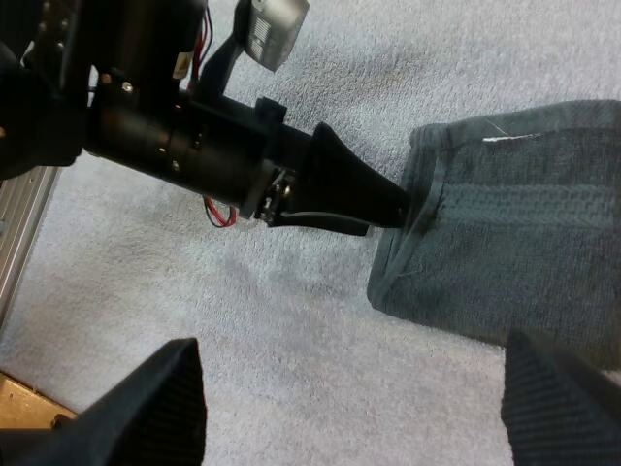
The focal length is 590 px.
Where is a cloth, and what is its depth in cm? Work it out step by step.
Position in the image: (507, 245)
Opposite edges: (494, 116), (494, 342)
Size in the image = 342 - 116 = 226 px
Actual size: about 15.3 cm
Depth = focal length * actual size / size in the image = 590 * 15.3 / 226 = 39.9 cm
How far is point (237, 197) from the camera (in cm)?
32.2
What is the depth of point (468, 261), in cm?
38.4
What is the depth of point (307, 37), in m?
0.524
